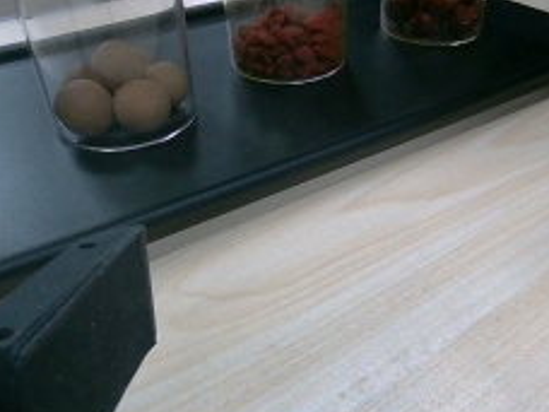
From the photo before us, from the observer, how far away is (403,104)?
0.255 m

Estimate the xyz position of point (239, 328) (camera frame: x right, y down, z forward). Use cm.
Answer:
(-1.0, 3.8, 16.2)

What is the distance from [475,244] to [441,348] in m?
0.050

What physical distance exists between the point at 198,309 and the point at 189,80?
0.112 metres

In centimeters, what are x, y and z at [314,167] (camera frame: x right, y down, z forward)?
(1.7, -1.5, 21.1)

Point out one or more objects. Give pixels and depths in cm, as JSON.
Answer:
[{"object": "short jar", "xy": [111, 54], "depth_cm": 20.8}]

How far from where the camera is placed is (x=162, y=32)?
0.214m

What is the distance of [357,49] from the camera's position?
1.020ft

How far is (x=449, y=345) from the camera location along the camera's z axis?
0.491 ft

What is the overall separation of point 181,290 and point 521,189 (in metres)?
0.140

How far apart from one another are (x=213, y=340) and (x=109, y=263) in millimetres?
81

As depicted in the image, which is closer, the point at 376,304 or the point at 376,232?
the point at 376,304

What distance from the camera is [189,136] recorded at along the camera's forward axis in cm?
24.1

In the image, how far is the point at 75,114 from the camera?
223 millimetres

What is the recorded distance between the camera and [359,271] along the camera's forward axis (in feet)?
0.581

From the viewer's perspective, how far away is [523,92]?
0.267 m

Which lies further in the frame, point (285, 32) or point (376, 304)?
point (285, 32)

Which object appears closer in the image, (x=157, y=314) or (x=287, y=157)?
(x=157, y=314)
